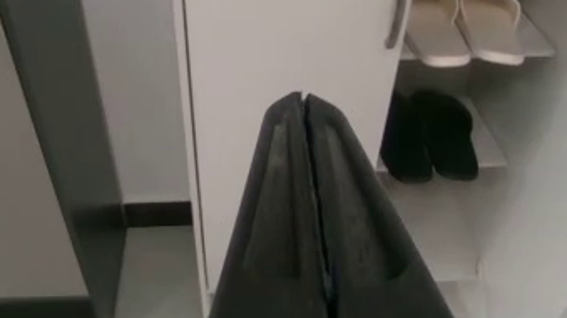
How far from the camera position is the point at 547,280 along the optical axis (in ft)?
2.715

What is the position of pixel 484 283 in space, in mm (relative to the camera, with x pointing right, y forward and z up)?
(358, 1028, -222)

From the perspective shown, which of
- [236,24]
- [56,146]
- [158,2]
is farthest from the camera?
[158,2]

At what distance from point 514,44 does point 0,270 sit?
2.686ft

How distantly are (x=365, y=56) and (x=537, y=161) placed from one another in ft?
1.128

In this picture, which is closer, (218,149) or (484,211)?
(218,149)

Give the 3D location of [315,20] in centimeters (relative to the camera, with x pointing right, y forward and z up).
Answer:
(3.3, 60.2, 15.0)

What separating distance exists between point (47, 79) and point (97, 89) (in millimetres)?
259

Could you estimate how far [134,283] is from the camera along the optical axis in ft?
3.651

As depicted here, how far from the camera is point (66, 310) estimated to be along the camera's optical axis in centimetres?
96.1

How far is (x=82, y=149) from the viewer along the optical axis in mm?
849

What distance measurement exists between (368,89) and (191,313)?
0.623 m

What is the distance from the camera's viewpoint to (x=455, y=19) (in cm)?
77.4

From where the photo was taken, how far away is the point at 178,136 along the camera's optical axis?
3.470ft

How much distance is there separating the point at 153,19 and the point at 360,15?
0.409m

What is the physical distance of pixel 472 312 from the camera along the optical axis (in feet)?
3.452

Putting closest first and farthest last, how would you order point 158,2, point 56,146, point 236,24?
point 236,24
point 56,146
point 158,2

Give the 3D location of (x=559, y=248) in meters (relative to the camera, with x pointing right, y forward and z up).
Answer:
(0.379, 0.793, -0.122)

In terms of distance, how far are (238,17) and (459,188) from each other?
669mm

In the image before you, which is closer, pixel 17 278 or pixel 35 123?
pixel 35 123

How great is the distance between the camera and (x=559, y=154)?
772 mm

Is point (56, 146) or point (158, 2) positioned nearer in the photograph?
point (56, 146)

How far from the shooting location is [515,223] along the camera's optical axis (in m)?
0.897
